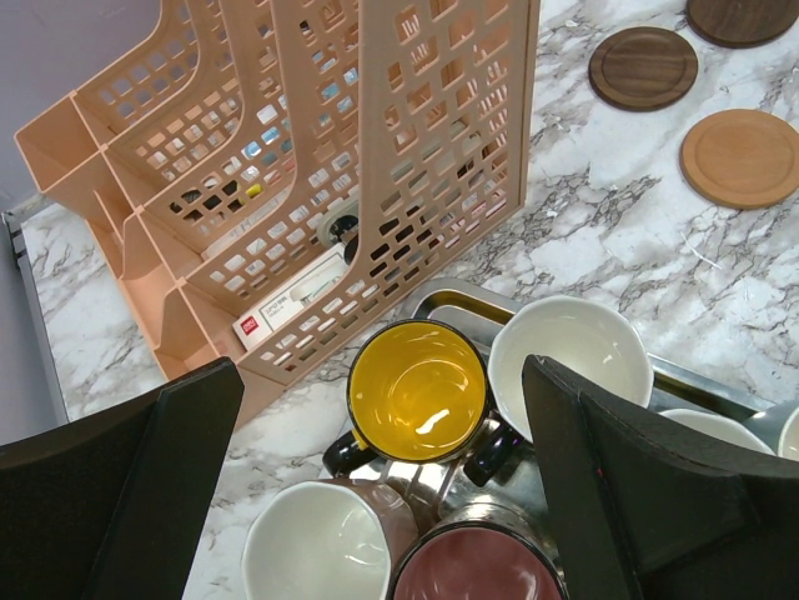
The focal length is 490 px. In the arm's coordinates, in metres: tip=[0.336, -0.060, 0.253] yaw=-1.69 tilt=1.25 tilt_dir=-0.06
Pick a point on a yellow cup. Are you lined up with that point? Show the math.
Yellow cup: pixel (417, 386)
Going straight down, the gripper lands at: (453, 441)
Gap right in the image ≈ -0.025 m
Gap up in the image ≈ 0.041 m
Image right, in the arm's axes = (cos(yaw), sin(yaw)) = (cos(-1.69), sin(-1.69)) = (-0.119, -0.993)
Image up, in the arm's axes = (-sin(yaw), cos(yaw)) = (0.993, -0.119)
Move = gap right × image right + gap up × image up = -0.025 × (-0.119, -0.993) + 0.041 × (0.993, -0.119) = (0.044, 0.020) m
New position = tip + move = (0.336, -0.060) + (0.044, 0.020) = (0.380, -0.040) m
Distance to move = √(0.044² + 0.020²) = 0.048 m
Lined up (within 0.02 m)? 0.048 ≥ 0.02, so no
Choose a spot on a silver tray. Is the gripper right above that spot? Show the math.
Silver tray: pixel (437, 490)
Going straight down, the gripper lands at: (453, 441)
Gap right in the image ≈ -0.014 m
Gap up in the image ≈ -0.033 m
Image right, in the arm's axes = (cos(yaw), sin(yaw)) = (cos(-1.69), sin(-1.69)) = (-0.119, -0.993)
Image up, in the arm's axes = (-sin(yaw), cos(yaw)) = (0.993, -0.119)
Move = gap right × image right + gap up × image up = -0.014 × (-0.119, -0.993) + (-0.033) × (0.993, -0.119) = (-0.031, 0.018) m
New position = tip + move = (0.336, -0.060) + (-0.031, 0.018) = (0.305, -0.042) m
Distance to move = √((-0.031)² + 0.018²) = 0.036 m
Lined up (within 0.02 m)? 0.036 ≥ 0.02, so no
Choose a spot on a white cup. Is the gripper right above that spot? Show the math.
White cup: pixel (328, 540)
Going straight down, the gripper lands at: (453, 441)
Gap right in the image ≈ -0.084 m
Gap up in the image ≈ -0.064 m
Image right, in the arm's axes = (cos(yaw), sin(yaw)) = (cos(-1.69), sin(-1.69)) = (-0.119, -0.993)
Image up, in the arm's axes = (-sin(yaw), cos(yaw)) = (0.993, -0.119)
Move = gap right × image right + gap up × image up = -0.084 × (-0.119, -0.993) + (-0.064) × (0.993, -0.119) = (-0.054, 0.091) m
New position = tip + move = (0.336, -0.060) + (-0.054, 0.091) = (0.282, 0.031) m
Distance to move = √((-0.054)² + 0.091²) = 0.106 m
Lined up (within 0.02 m)? 0.106 ≥ 0.02, so no
